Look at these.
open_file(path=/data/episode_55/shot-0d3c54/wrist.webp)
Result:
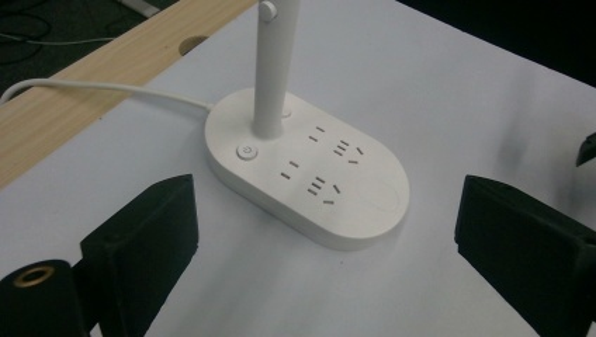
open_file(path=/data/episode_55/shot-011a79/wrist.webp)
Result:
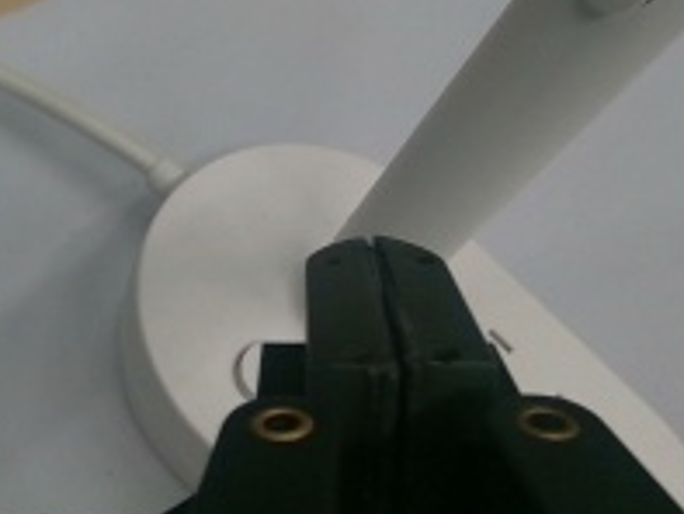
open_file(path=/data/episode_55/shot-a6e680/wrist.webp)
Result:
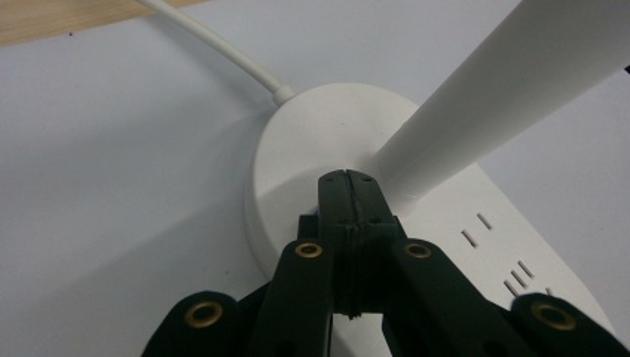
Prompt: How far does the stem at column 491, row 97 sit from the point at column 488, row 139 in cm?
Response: About 1.2 cm

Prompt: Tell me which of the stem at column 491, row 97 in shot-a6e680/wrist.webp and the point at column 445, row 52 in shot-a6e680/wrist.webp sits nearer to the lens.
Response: The stem at column 491, row 97 in shot-a6e680/wrist.webp

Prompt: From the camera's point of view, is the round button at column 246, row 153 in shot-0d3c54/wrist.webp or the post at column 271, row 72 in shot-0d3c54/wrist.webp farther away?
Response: The round button

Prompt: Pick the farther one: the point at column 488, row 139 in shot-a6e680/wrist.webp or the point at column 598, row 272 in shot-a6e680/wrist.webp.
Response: The point at column 598, row 272 in shot-a6e680/wrist.webp

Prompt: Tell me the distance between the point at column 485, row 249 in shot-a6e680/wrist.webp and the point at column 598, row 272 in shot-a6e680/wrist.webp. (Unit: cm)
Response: About 11.6 cm

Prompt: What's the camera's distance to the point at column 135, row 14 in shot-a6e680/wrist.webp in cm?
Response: About 18.1 cm

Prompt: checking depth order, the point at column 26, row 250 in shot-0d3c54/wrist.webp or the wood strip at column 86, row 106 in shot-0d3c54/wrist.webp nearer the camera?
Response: The point at column 26, row 250 in shot-0d3c54/wrist.webp

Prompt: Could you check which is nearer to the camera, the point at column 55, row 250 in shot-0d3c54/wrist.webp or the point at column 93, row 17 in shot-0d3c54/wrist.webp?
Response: The point at column 55, row 250 in shot-0d3c54/wrist.webp

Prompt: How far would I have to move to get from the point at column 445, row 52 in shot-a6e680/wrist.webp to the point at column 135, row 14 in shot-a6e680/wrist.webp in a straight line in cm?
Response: About 20.0 cm

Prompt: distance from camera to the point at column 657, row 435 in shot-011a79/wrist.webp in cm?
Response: About 20.8 cm

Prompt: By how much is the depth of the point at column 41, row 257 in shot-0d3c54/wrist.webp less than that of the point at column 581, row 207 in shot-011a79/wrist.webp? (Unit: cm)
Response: 8.1 cm

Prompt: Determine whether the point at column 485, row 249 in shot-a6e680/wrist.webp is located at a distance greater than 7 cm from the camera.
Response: Yes

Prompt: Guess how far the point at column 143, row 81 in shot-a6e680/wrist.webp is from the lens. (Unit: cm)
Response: About 14.5 cm

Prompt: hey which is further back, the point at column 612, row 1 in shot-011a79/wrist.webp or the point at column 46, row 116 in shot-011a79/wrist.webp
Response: The point at column 46, row 116 in shot-011a79/wrist.webp

